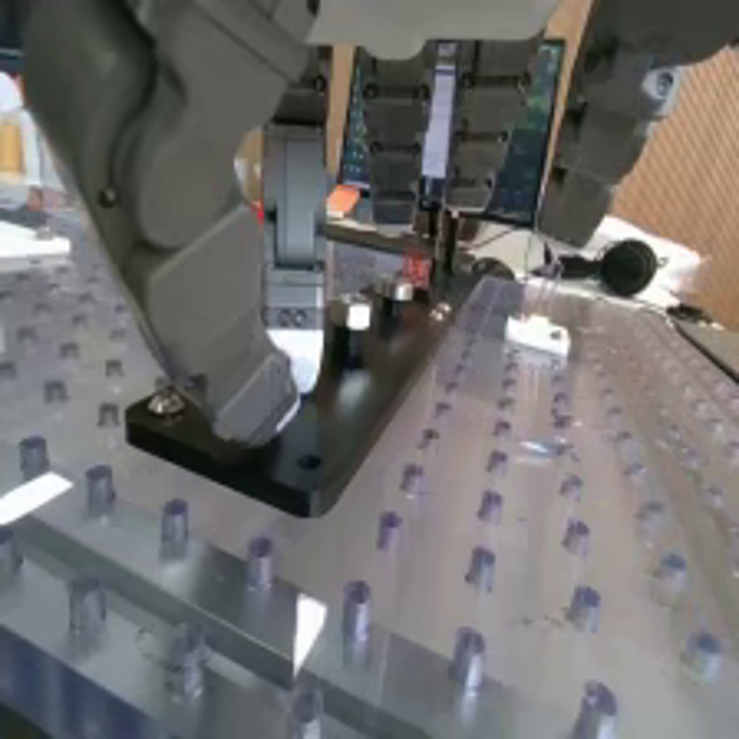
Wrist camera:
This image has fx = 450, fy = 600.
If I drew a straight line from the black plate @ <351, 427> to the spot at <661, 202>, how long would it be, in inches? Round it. 106 inches
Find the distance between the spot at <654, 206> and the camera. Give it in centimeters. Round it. 230 centimeters
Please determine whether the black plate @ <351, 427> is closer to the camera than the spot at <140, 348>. yes
